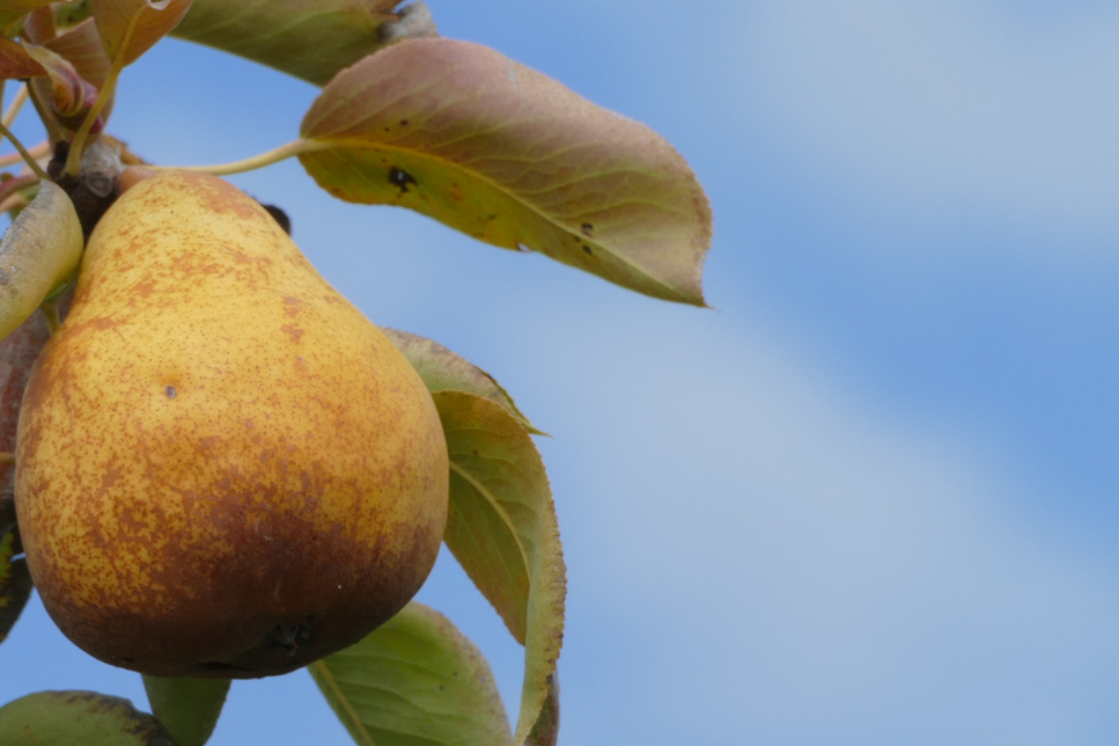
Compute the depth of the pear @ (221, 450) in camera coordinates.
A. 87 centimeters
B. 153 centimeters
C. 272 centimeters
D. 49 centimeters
D
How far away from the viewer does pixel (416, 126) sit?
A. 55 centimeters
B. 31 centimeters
A
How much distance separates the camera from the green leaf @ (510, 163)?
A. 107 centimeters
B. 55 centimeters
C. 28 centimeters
B
